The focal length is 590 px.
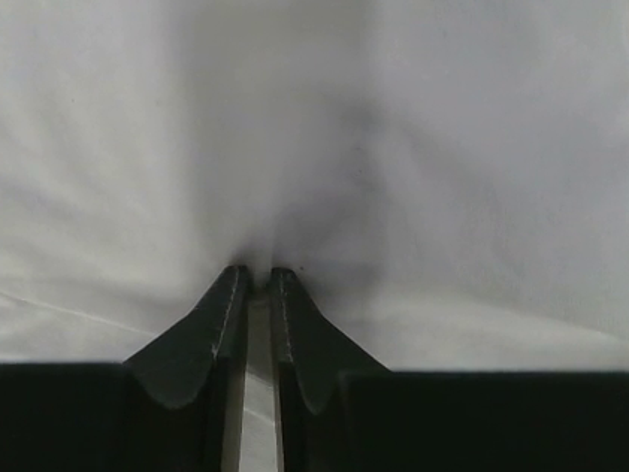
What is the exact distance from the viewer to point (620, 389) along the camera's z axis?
0.04m

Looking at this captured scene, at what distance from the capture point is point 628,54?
0.12 metres

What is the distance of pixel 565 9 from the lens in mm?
117

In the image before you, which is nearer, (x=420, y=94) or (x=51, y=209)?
(x=420, y=94)

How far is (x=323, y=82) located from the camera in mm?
127

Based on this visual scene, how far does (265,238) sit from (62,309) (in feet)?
0.22

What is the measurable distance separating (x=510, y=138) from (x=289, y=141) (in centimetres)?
4.7

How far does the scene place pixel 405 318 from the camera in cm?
14.8

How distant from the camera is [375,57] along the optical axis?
4.88 inches

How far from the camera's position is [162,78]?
0.13 meters

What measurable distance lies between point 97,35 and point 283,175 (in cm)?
5.3

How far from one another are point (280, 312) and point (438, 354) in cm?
5.4

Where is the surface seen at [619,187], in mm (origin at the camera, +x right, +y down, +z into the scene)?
(65, -10, 129)

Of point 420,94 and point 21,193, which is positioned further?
point 21,193

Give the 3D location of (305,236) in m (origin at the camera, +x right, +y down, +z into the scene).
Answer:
(-0.002, 0.000, 0.139)

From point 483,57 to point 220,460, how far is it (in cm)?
9.3

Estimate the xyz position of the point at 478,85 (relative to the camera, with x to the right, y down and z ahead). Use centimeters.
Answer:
(3.4, -3.2, 12.5)

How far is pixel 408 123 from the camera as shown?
4.99 inches

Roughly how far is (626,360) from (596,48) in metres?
0.07

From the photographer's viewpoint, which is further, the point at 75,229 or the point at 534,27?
the point at 75,229

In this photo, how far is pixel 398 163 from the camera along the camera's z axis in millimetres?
130
